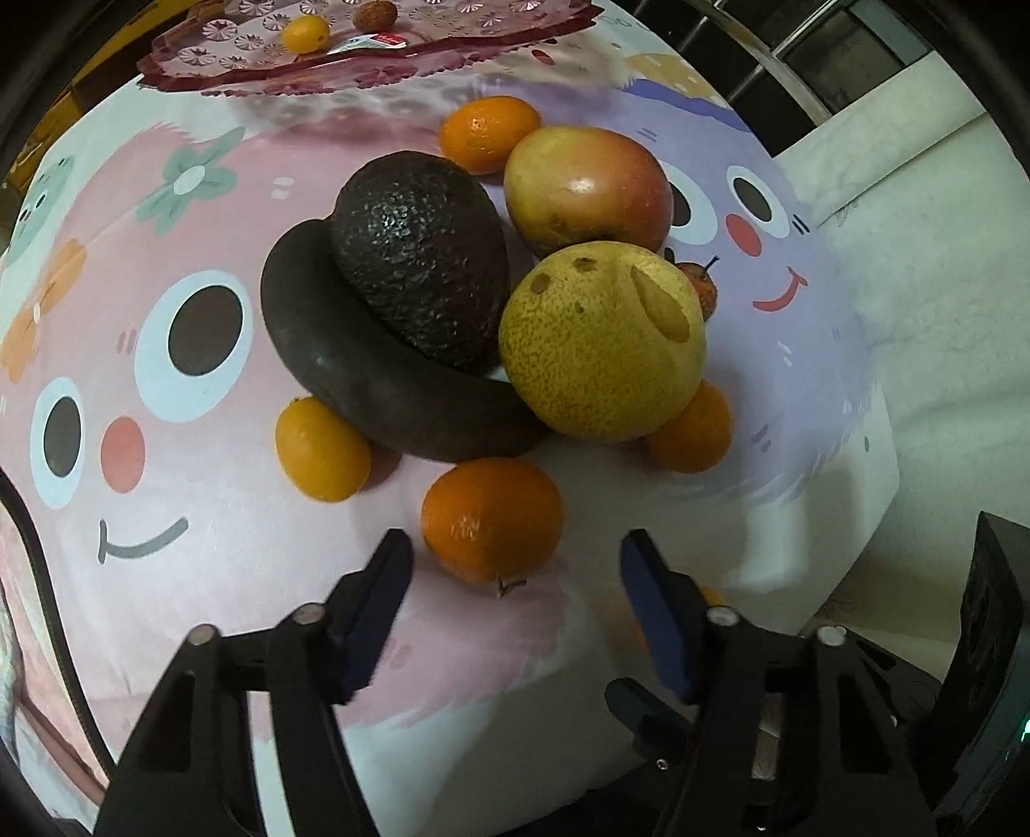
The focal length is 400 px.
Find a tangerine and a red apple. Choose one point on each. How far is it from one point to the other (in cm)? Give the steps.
Tangerine: pixel (492, 518), depth ≈ 11.0 cm
Red apple: pixel (586, 190), depth ≈ 11.3 cm
Difference in the image plane ≈ 11.0 cm
Depth difference = 11.3 - 11.0 = 0.3 cm
Straight-line distance = sqrt(difference in the image plane^2 + depth difference^2) = sqrt(11.0^2 + 0.3^2) = 11.0 cm
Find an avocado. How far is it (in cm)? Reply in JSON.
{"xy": [419, 257], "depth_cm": 10.5}
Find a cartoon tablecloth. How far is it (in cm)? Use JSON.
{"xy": [192, 489], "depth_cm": 12.2}
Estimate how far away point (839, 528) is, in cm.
20.6
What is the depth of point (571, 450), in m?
0.161
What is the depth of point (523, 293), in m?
0.108
